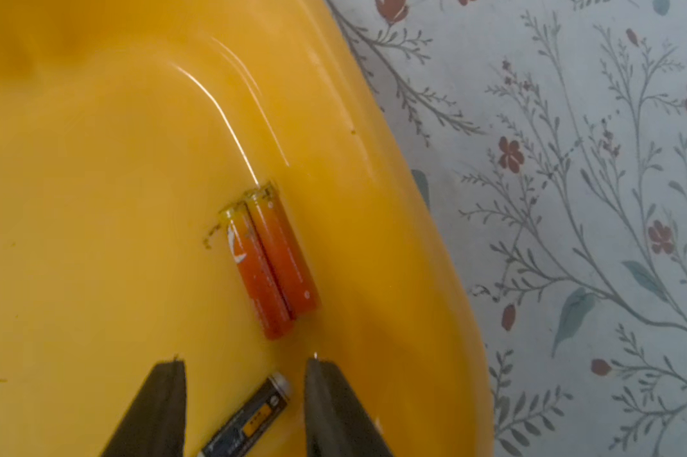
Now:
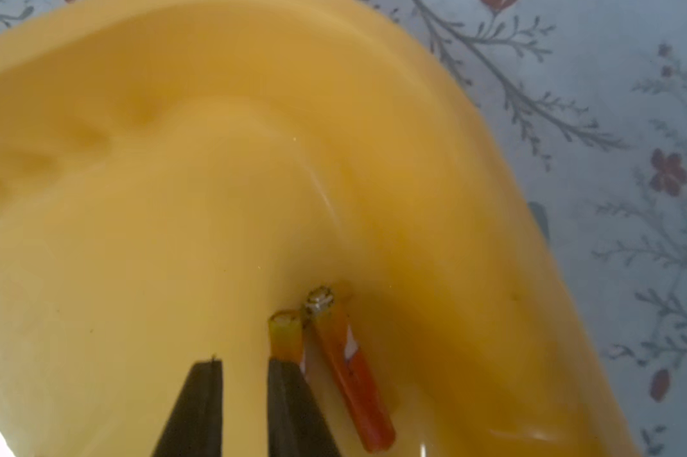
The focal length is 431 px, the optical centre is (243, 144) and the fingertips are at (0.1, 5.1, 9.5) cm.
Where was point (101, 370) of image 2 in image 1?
[30, 285]
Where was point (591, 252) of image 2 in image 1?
[459, 211]
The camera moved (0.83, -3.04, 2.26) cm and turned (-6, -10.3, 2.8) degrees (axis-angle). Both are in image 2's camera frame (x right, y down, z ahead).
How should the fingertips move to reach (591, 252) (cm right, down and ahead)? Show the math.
Match in image 1: (459, 211)
Lens distortion: small
Corrected for the turn = (459, 211) rotated by (6, 10.3, -2.8) degrees = (566, 157)
Disparity in y = 157 - 252 = -95 px
Pixels from centre = 157 - 144 = 13 px
Depth = (focal length * move down - pixels from centre * move ahead) / disparity = (431 * (-3.04) - 13 * 2.26) / (-95) = (-1310.24 - 29.38) / (-95) = -1339.62 / (-95) = 14.1 cm
Right of the camera ≈ 11.4 cm
Down from the camera ≈ 3.3 cm
Offset = (right, down, depth) - fingertips = (11.4, 3.3, 14.1) - (0.1, 5.1, 9.5) = (11.3, -1.8, 4.6) cm
Between the fingers? no
